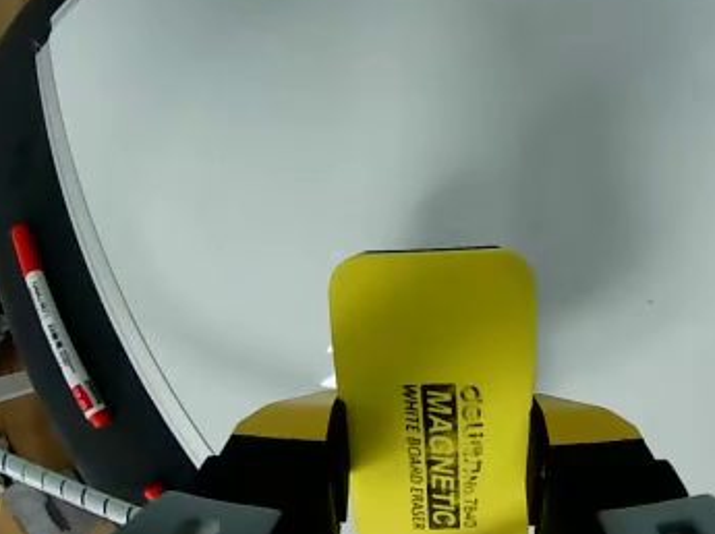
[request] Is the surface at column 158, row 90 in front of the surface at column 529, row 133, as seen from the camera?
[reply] no
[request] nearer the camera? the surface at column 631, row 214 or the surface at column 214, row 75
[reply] the surface at column 631, row 214
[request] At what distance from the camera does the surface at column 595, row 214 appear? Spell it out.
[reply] sixteen centimetres
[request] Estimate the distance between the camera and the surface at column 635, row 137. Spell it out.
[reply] fifteen centimetres
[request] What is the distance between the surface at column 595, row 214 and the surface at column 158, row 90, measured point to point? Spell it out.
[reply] twenty-three centimetres
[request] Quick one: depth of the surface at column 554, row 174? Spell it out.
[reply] sixteen centimetres
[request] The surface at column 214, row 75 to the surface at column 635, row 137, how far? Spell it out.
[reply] twenty centimetres
